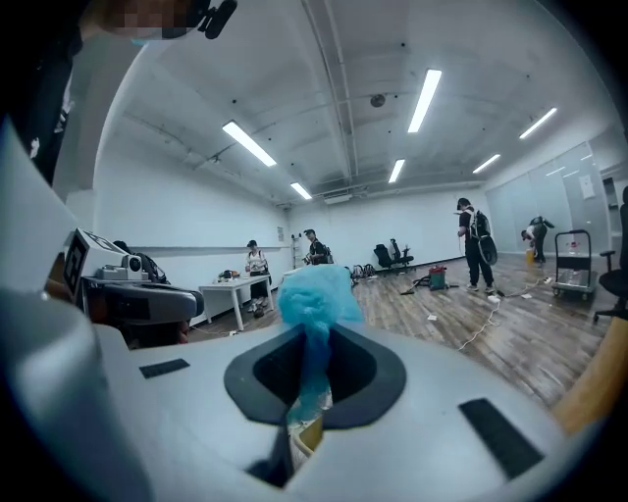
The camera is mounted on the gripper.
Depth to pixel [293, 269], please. ~6.18 m
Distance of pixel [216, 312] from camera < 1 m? no
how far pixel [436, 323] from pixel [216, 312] ~3.79 m
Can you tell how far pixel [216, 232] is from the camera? ~2.86 m
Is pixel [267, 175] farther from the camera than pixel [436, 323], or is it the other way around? pixel [267, 175]
